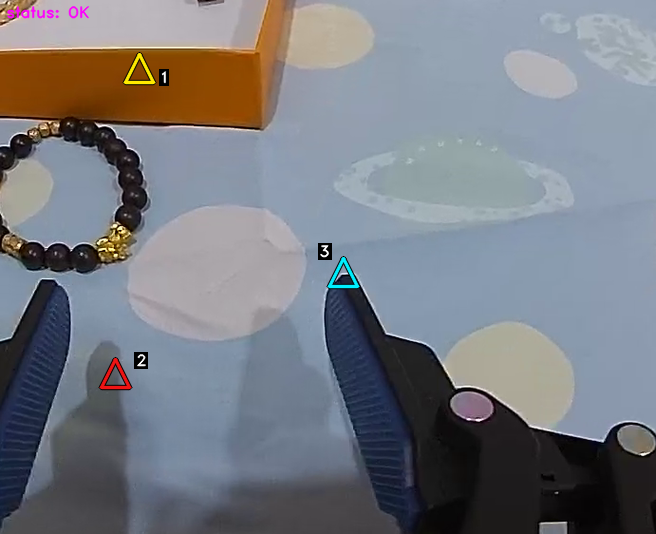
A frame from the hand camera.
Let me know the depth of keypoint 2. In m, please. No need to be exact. 0.14m
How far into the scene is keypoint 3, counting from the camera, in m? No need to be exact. 0.16m
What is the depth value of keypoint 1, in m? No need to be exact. 0.17m
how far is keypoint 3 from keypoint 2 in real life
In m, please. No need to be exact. 0.07m
